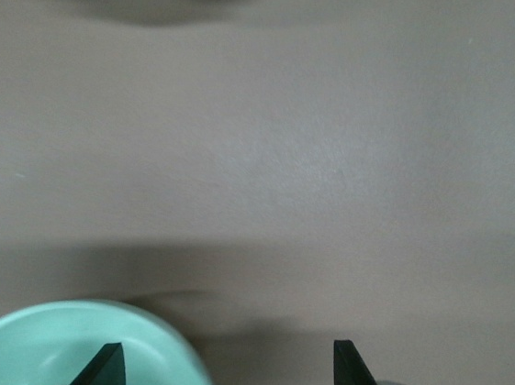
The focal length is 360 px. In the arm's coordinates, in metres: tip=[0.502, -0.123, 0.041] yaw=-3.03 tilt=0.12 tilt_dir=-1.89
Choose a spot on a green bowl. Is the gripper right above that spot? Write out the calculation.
Green bowl: at (31, 351)
Where the gripper would land: (230, 321)
Error right in the picture: about -0.103 m
Error up in the picture: about -0.008 m
Picture right, in the arm's axes = (cos(yaw), sin(yaw)) = (cos(-3.03), sin(-3.03)) = (-0.994, -0.111)
Picture up, in the arm's axes = (-sin(yaw), cos(yaw)) = (0.111, -0.994)
Move = error right * picture right + error up * picture up = -0.103 * (-0.994, -0.111) + (-0.008) * (0.111, -0.994) = (0.101, 0.019) m
New position = tip + move = (0.502, -0.123) + (0.101, 0.019) = (0.603, -0.104) m
Distance to move = sqrt(0.101^2 + 0.019^2) = 0.103 m
Lined up (within 0.02 m)? 0.103 >= 0.02, so no
